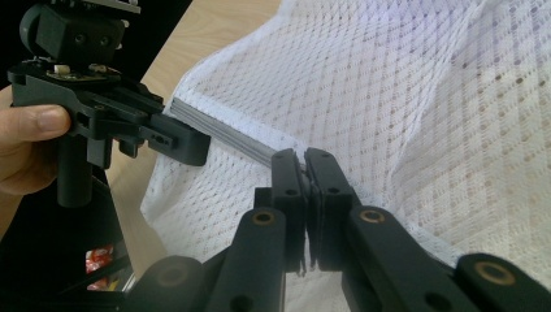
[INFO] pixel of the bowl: not in frame
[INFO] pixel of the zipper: (228, 134)
